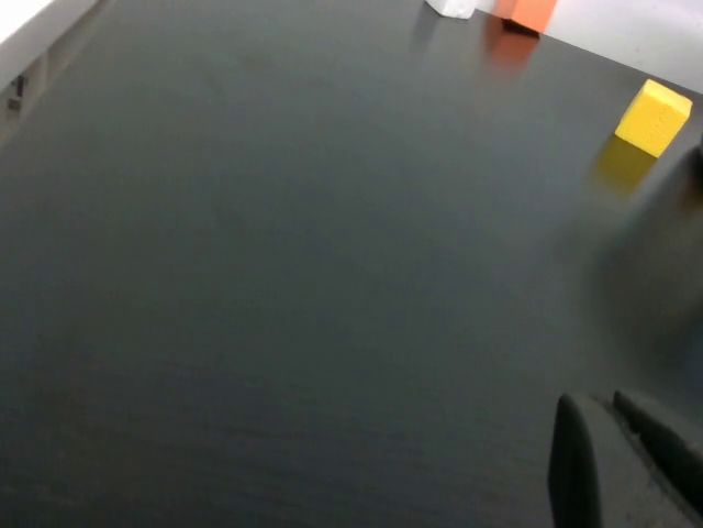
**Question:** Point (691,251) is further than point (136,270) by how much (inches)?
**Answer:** 6.2 inches.

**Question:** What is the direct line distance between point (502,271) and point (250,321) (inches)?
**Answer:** 5.3 inches.

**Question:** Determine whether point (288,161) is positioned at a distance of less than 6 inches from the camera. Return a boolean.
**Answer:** False

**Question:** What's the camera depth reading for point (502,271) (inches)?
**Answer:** 12.4 inches.

